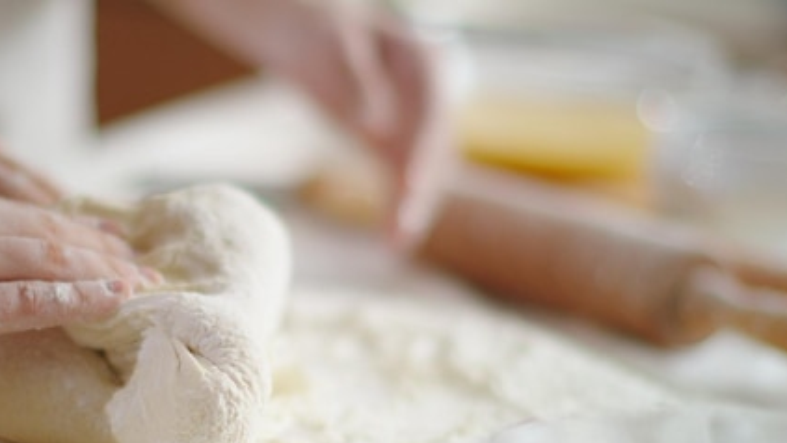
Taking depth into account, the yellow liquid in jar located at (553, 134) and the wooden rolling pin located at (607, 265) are twenty-four centimetres apart.
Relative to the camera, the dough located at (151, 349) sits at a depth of seventy-six centimetres.
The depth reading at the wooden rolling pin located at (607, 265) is one hundred seven centimetres.
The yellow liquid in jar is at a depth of one hundred twenty-nine centimetres.
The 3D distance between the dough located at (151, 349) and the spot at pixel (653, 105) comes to sixty-five centimetres.
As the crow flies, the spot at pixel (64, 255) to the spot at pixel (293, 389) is fifteen centimetres.
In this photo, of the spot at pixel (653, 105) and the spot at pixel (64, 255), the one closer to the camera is the spot at pixel (64, 255).
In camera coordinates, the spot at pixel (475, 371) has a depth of ninety-one centimetres.
